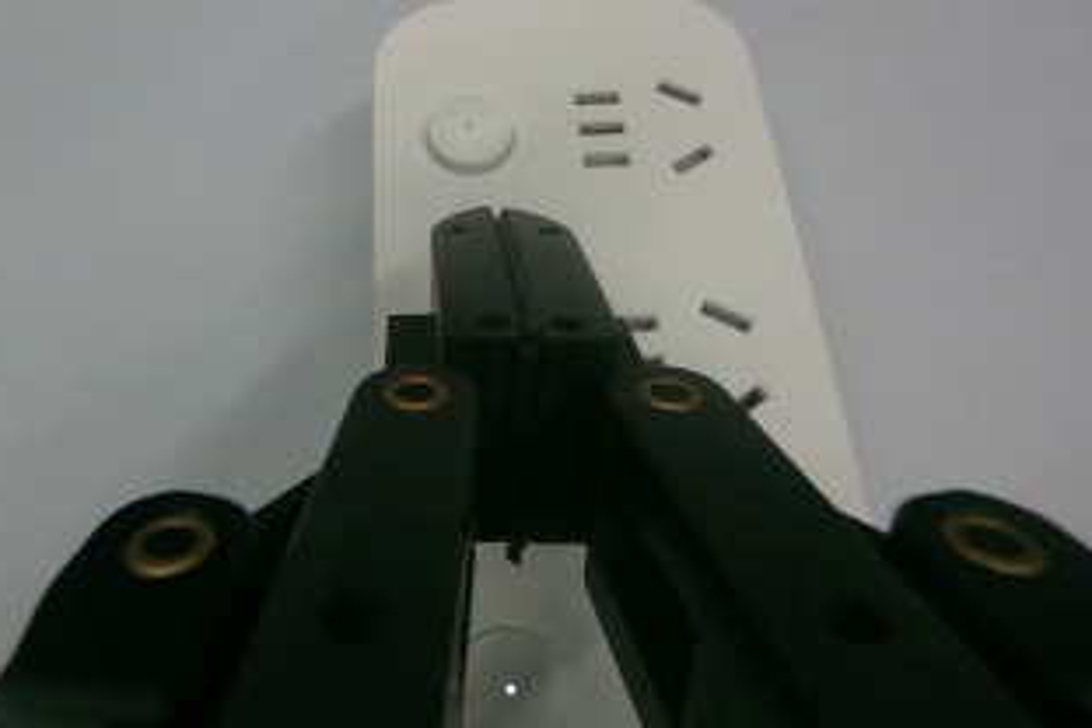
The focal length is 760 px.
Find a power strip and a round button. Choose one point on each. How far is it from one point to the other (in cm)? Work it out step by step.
Power strip: pixel (568, 106), depth ≈ 13.4 cm
Round button: pixel (470, 127), depth ≈ 13.2 cm
Offset in the image plane ≈ 1.8 cm
Depth offset = 13.4 − 13.2 = 0.2 cm
Straight-line distance = √(offset in the image plane² + depth offset²) = √(1.8² + 0.2²) = 1.8 cm
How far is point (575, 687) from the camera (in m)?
0.09
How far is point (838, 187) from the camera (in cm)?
16.1
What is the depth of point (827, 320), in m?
0.15
